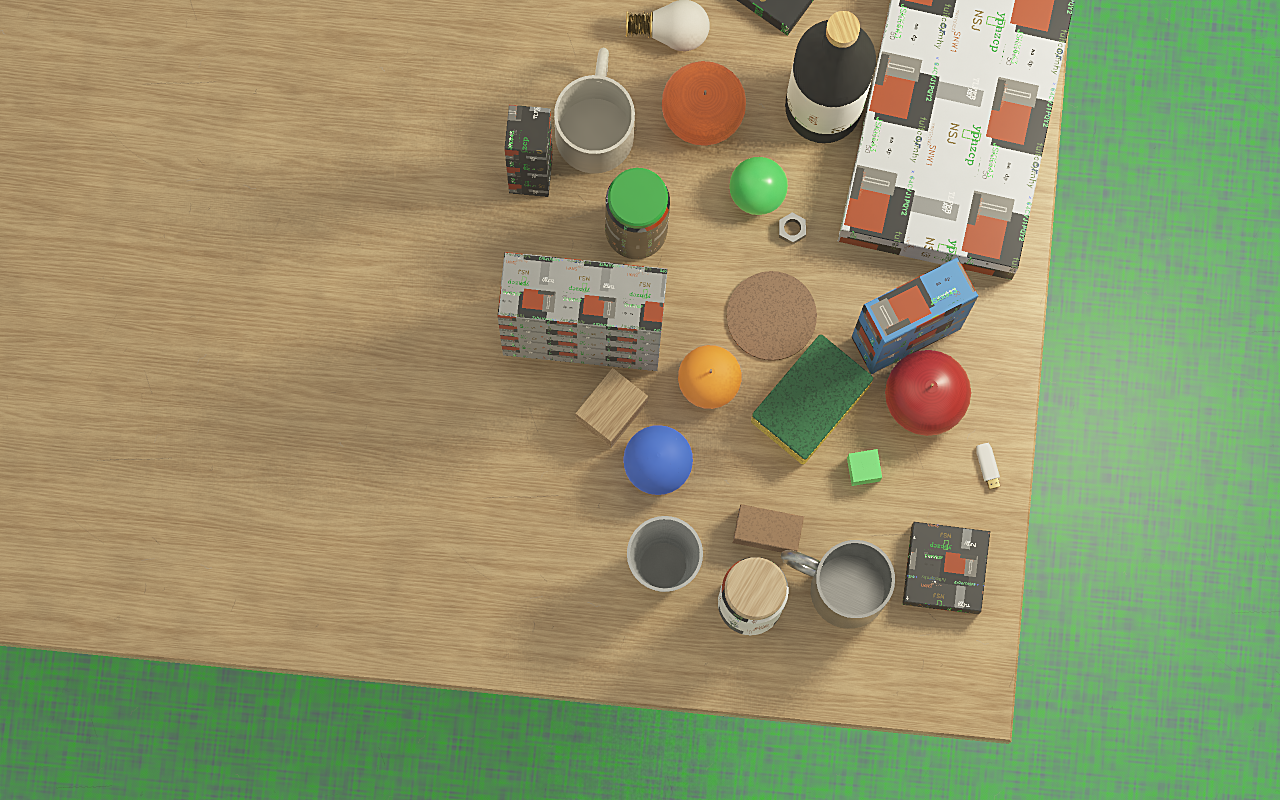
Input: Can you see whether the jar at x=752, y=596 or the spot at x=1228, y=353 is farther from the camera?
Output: the spot at x=1228, y=353
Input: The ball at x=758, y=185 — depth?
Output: about 3.65 metres
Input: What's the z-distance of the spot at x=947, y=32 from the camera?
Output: about 3.68 metres
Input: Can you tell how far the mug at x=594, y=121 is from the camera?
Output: about 3.72 metres
